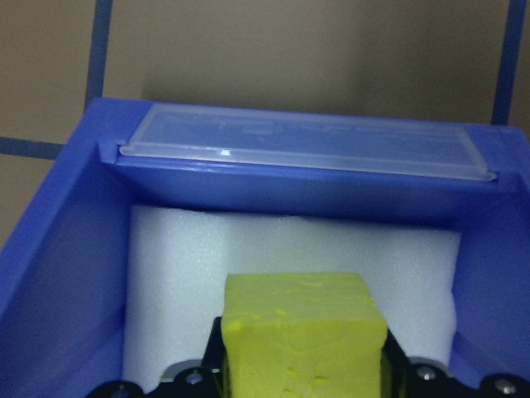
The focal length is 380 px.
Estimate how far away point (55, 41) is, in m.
0.231
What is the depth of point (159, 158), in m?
0.171
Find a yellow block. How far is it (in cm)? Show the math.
Position in the image: (326, 335)
Opposite edges: (223, 335), (386, 335)
Apparent span = 386 − 223 = 163 px
Physical span ≈ 5.6 cm
Distance from the camera = focal length × physical span / apparent span = 380 × 5.6 / 163 = 13.1 cm
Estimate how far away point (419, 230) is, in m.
0.205
